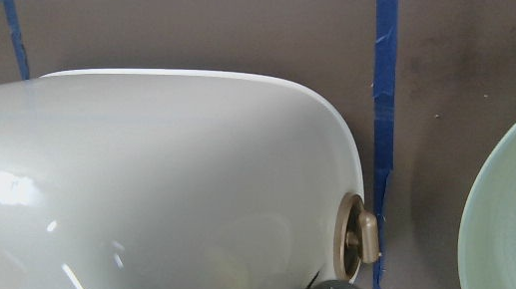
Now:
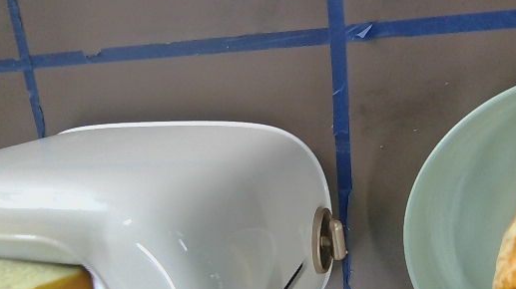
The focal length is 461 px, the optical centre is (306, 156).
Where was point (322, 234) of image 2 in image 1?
[349, 229]
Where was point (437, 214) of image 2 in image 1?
[506, 212]
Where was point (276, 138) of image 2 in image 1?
[296, 96]
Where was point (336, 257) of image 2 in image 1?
[366, 260]
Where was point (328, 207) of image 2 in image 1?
[360, 194]
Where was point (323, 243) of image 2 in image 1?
[350, 241]
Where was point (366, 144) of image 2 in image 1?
[416, 111]
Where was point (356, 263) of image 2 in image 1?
[391, 262]
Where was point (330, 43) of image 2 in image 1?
out of view
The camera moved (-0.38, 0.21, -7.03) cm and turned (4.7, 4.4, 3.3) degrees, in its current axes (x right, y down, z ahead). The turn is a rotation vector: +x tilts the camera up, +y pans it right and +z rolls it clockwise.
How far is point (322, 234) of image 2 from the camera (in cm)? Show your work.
Same point in image 1: (349, 229)
Lens distortion: small
Corrected for the turn = (349, 229) rotated by (-4.7, -4.4, -3.3) degrees = (319, 266)
Disparity in y = 266 - 234 = 32 px
Pixels from centre = 266 - 156 = 110 px
Depth = (focal length * move down - pixels from centre * move ahead) / disparity = (461 * 0.21 - 110 * (-7.03)) / 32 = (96.81 - (-773.3)) / 32 = 870.11 / 32 = 27.2 cm
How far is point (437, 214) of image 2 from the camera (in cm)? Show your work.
Same point in image 1: (506, 212)
Lens distortion: small
Corrected for the turn = (506, 212) rotated by (-4.7, -4.4, -3.3) degrees = (471, 238)
Disparity in x = 471 - 437 = 34 px
Pixels from centre = 471 - 306 = 165 px
Depth = (focal length * move right - pixels from centre * move ahead) / disparity = (461 * (-0.38) - 165 * (-7.03)) / 34 = (-175.18 - (-1159.95)) / 34 = 984.77 / 34 = 29.0 cm
